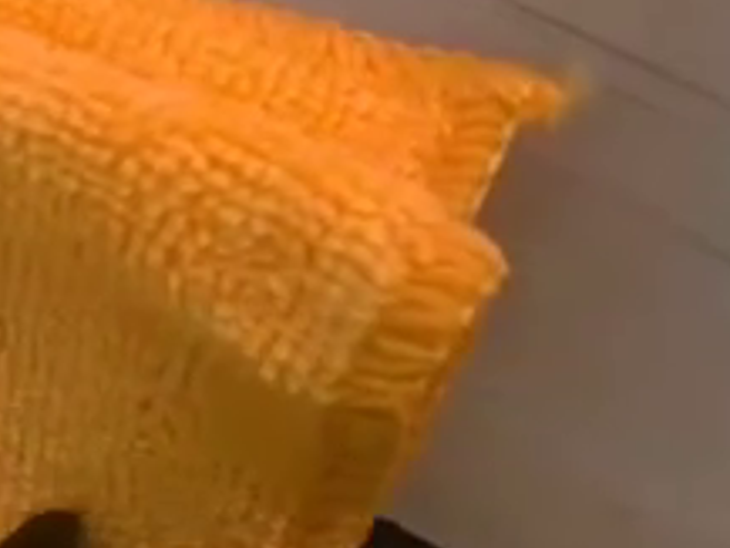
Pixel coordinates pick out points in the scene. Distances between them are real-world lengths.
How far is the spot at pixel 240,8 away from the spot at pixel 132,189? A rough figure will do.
2 cm

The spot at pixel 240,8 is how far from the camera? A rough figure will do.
10 cm

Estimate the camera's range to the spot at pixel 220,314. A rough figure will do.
10 cm

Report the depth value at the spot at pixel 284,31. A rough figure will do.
10 cm

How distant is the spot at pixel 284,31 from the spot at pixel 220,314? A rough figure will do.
3 cm

